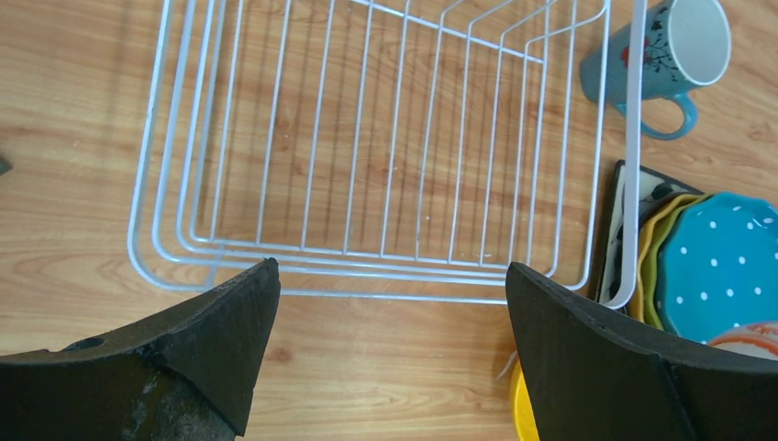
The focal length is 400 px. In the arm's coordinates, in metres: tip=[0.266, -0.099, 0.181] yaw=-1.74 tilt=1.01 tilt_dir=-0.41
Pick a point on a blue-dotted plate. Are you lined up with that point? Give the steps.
Blue-dotted plate: pixel (725, 266)
Going straight down, the gripper lands at: (315, 262)
Error right in the image: about 0.393 m
Error up in the image: about -0.003 m
Image right, in the arm's axes = (cos(yaw), sin(yaw)) = (cos(-1.74), sin(-1.74)) = (-0.168, -0.986)
Image up, in the arm's axes = (-sin(yaw), cos(yaw)) = (0.986, -0.168)
Move = error right * image right + error up * image up = 0.393 * (-0.168, -0.986) + (-0.003) * (0.986, -0.168) = (-0.069, -0.387) m
Target = tip + move = (0.266, -0.099) + (-0.069, -0.387) = (0.197, -0.486) m
Length of the move = sqrt((-0.069)^2 + (-0.387)^2) = 0.393 m
Lined up (within 0.02 m)? 0.393 >= 0.02, so no
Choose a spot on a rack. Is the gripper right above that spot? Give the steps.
Rack: pixel (367, 138)
Going straight down, the gripper lands at: (315, 262)
Error right in the image: about 0.041 m
Error up in the image: about 0.101 m
Image right, in the arm's axes = (cos(yaw), sin(yaw)) = (cos(-1.74), sin(-1.74)) = (-0.168, -0.986)
Image up, in the arm's axes = (-sin(yaw), cos(yaw)) = (0.986, -0.168)
Move = error right * image right + error up * image up = 0.041 * (-0.168, -0.986) + 0.101 * (0.986, -0.168) = (0.093, -0.057) m
Target = tip + move = (0.266, -0.099) + (0.093, -0.057) = (0.359, -0.156) m
Length of the move = sqrt(0.093^2 + (-0.057)^2) = 0.109 m
Lined up (within 0.02 m)? 0.109 >= 0.02, so no
